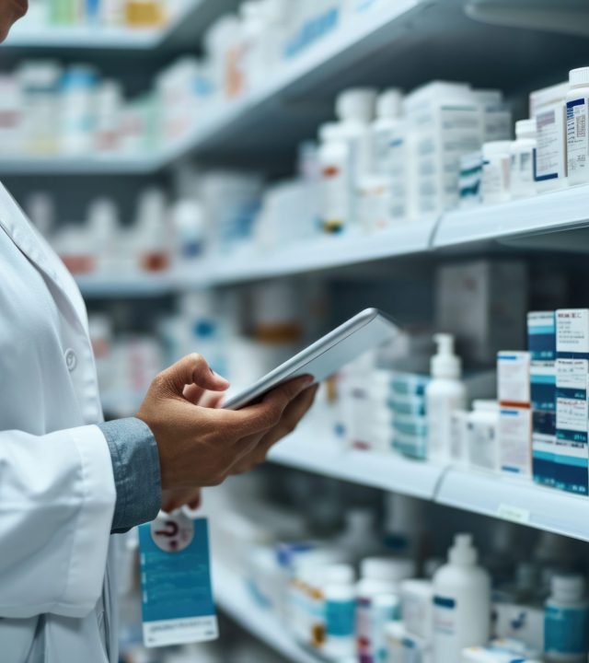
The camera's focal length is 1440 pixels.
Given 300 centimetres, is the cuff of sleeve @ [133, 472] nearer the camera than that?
yep

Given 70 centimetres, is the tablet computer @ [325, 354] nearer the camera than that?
nope

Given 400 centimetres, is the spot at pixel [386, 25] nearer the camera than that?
yep

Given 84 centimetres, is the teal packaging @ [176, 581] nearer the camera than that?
nope

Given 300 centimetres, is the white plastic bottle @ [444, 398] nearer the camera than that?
yep

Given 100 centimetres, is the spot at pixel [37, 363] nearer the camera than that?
nope

